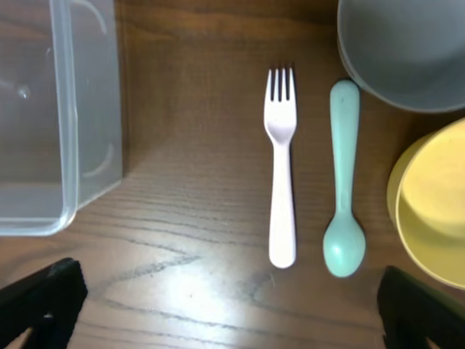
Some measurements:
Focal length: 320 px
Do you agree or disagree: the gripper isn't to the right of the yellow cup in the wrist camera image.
agree

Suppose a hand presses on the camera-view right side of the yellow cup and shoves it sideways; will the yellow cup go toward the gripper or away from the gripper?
toward the gripper

